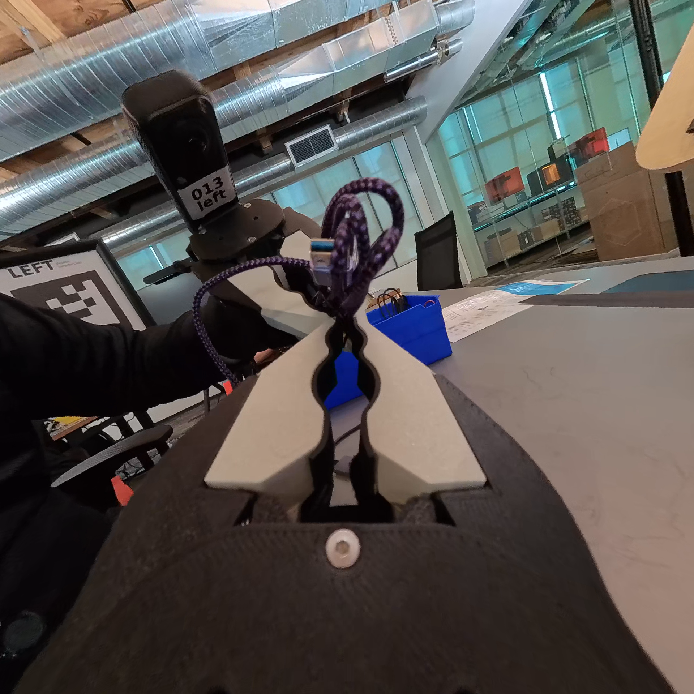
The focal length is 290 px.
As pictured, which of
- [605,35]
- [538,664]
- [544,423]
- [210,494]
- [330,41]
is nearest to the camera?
[538,664]

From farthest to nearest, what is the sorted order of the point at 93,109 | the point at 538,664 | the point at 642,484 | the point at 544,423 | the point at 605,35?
the point at 605,35, the point at 93,109, the point at 544,423, the point at 642,484, the point at 538,664

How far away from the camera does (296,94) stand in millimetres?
2874

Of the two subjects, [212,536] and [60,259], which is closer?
[212,536]

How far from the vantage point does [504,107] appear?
4.931 meters

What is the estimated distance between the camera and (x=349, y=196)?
0.322 feet

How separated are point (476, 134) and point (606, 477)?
20.929 feet

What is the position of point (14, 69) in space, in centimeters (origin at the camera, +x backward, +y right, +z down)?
(-189.0, -215.7, -179.8)

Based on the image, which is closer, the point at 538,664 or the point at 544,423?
the point at 538,664

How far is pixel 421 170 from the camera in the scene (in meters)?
4.842

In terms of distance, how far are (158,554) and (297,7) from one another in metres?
3.299

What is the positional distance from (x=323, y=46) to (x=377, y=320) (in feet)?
11.452

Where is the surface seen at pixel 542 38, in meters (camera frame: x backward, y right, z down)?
(-3.800, 2.555, -4.032)

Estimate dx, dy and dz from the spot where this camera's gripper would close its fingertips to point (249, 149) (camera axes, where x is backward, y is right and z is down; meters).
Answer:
(-4.150, -1.445, -2.904)

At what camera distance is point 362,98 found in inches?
173.22

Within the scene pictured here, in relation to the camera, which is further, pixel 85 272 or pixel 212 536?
pixel 85 272

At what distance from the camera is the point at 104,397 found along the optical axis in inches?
15.11

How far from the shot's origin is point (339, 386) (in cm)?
47.9

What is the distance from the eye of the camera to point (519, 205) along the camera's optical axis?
472.0 cm

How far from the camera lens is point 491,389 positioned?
0.338 meters

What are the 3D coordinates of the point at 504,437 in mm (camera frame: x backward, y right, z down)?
(-74, 40, 23)

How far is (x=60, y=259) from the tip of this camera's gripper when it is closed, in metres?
0.832

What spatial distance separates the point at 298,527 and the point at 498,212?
18.750 ft

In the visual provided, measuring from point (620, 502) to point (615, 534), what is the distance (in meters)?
0.023

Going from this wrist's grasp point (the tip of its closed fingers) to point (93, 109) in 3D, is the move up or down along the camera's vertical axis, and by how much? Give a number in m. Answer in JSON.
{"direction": "up", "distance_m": 1.762}

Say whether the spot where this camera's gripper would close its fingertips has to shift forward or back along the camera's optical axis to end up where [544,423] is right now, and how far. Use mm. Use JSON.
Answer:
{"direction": "forward", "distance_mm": 99}

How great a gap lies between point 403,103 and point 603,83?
10.020 feet
